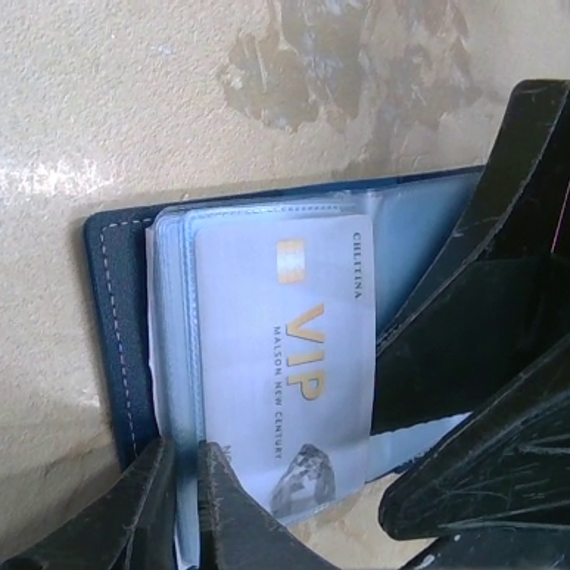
### How should I move, left or right, to get my gripper in line with the silvery credit card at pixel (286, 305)?
right

### How much more must the gripper move forward for its fingers to be level with the silvery credit card?
about 1.1 in

